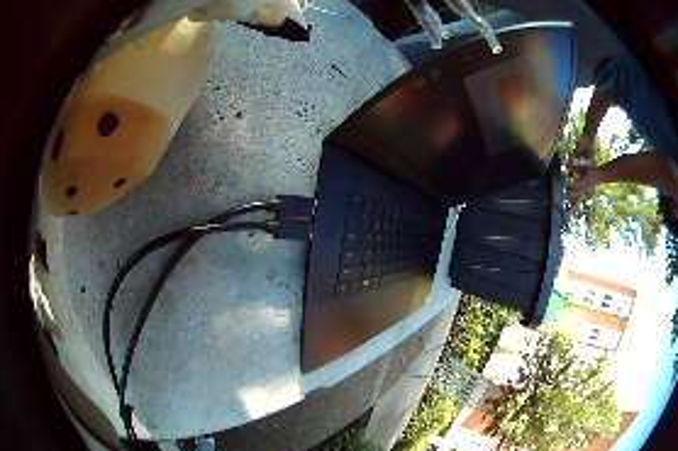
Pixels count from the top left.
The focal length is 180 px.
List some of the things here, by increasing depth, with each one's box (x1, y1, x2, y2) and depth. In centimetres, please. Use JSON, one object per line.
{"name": "black laptop", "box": [300, 22, 576, 373], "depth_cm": 12.9}
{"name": "green tree", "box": [437, 295, 519, 402], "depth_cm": 336.1}

